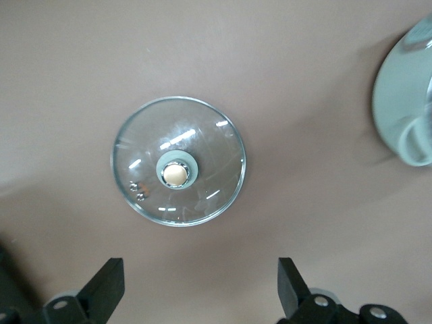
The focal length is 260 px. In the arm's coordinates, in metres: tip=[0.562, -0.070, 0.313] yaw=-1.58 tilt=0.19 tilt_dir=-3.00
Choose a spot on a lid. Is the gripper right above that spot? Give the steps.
Lid: pixel (178, 160)
Where the gripper would land: (206, 150)
Error right in the picture ≈ -0.047 m
Error up in the picture ≈ -0.006 m
Picture right, in the arm's axes = (cos(yaw), sin(yaw)) = (cos(-1.58), sin(-1.58)) = (-0.009, -1.000)
Picture up, in the arm's axes = (-sin(yaw), cos(yaw)) = (1.000, -0.009)
Move = error right × picture right + error up × picture up = -0.047 × (-0.009, -1.000) + (-0.006) × (1.000, -0.009) = (-0.006, 0.047) m
Target = tip + move = (0.562, -0.070) + (-0.006, 0.047) = (0.556, -0.023) m
Distance to move = √((-0.006)² + 0.047²) = 0.047 m
Lined up (within 0.02 m)? 0.047 ≥ 0.02, so no
